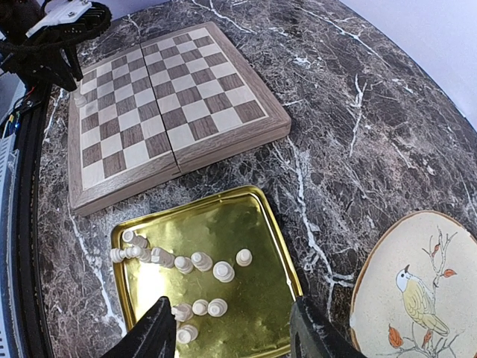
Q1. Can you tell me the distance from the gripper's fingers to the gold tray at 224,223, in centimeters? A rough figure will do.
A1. 17 cm.

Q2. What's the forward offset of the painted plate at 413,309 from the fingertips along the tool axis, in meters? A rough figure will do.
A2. 0.06 m.

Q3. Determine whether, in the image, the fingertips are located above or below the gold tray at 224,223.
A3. Below.

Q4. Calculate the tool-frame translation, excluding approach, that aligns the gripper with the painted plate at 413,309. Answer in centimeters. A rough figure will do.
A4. Right by 19 cm, down by 12 cm.

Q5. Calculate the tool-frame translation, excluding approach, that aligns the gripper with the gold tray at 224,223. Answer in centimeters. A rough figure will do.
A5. Left by 1 cm, down by 7 cm.

